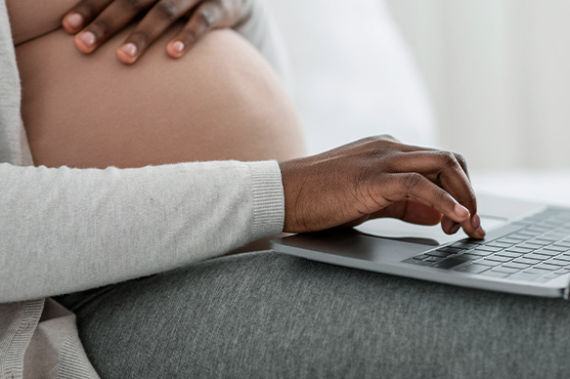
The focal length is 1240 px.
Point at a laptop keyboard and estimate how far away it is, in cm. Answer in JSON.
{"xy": [518, 248], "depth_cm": 98.7}
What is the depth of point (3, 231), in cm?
91.4
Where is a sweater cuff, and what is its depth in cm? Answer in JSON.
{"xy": [266, 198], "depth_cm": 98.0}
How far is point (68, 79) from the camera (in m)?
1.083
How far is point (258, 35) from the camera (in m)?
1.345
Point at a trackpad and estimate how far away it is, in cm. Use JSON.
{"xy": [420, 231], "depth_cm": 103.9}
